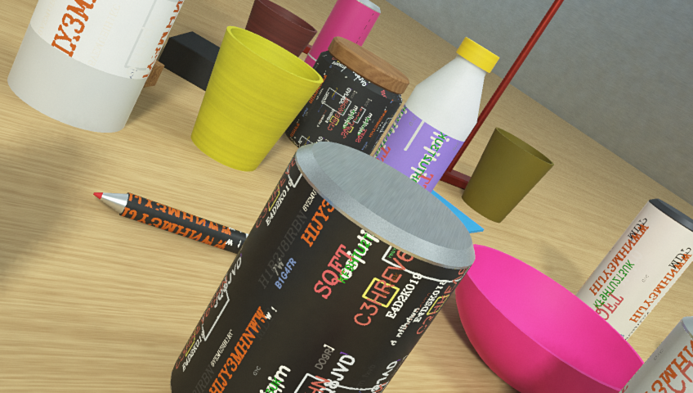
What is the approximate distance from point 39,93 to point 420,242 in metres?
0.293

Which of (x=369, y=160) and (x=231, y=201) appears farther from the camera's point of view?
(x=231, y=201)

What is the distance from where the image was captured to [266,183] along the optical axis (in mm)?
504

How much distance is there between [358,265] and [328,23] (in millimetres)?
644

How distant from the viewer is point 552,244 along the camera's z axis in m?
0.847

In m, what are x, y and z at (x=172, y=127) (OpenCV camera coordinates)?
(-0.129, -0.051, 0.501)

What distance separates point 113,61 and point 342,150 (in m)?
0.213

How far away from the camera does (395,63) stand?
1.695 metres

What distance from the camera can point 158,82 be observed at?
1.883 feet

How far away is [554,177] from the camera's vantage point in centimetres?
142.0

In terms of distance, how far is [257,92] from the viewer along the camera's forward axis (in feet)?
1.522

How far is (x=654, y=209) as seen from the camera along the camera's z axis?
1.714ft

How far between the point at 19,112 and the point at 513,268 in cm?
35.0

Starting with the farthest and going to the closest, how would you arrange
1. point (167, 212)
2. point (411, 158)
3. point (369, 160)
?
point (411, 158)
point (167, 212)
point (369, 160)

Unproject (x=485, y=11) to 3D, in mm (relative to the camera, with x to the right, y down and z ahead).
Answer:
(904, -1202, 4381)

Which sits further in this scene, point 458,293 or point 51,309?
point 458,293

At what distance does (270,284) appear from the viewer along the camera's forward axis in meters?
0.222

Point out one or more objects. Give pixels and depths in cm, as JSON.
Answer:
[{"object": "jar", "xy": [350, 99], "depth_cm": 59.8}, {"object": "bottle", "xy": [438, 117], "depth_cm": 49.5}]
